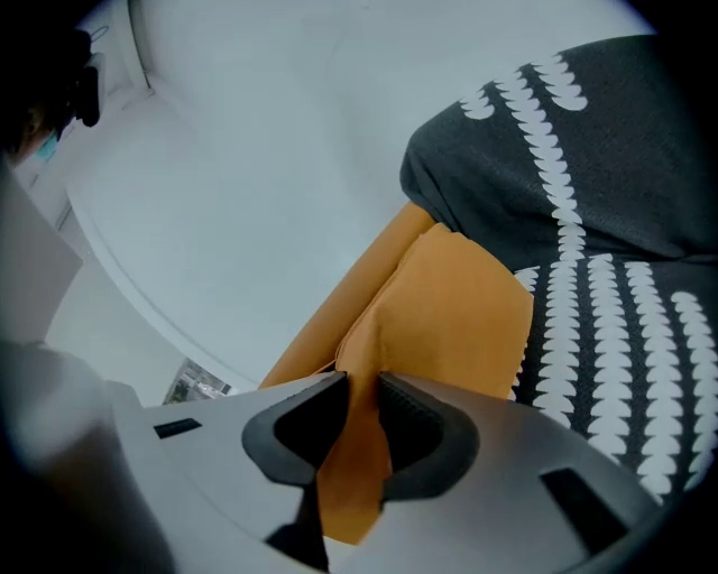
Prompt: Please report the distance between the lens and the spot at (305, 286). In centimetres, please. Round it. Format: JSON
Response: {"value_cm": 97}

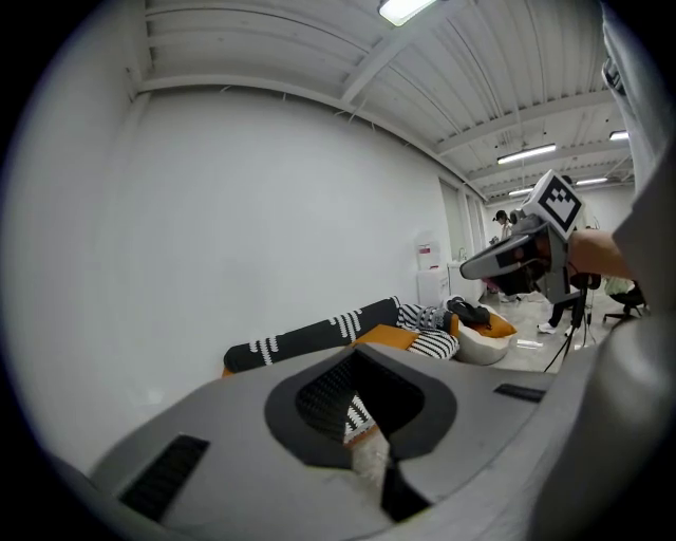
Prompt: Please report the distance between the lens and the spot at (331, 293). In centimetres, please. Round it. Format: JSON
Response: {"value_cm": 124}

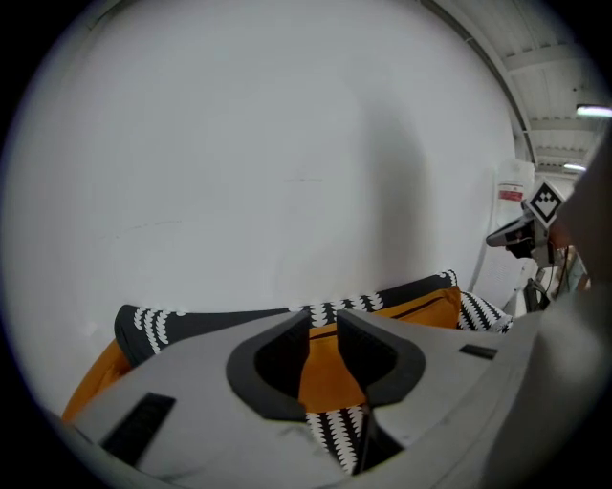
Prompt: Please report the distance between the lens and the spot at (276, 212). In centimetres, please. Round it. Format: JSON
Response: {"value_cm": 34}

